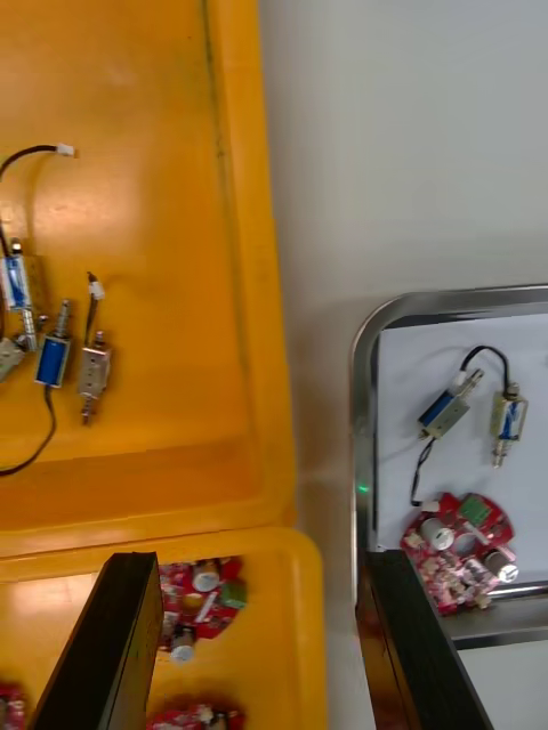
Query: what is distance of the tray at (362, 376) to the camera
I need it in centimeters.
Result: About 25.9cm.
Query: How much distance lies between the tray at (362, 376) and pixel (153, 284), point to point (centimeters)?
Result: About 13.3cm.
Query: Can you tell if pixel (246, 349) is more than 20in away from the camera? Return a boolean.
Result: False
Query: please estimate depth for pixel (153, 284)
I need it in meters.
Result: About 0.263m.
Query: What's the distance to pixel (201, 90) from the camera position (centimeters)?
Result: About 24.0cm.
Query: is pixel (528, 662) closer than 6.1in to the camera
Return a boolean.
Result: False
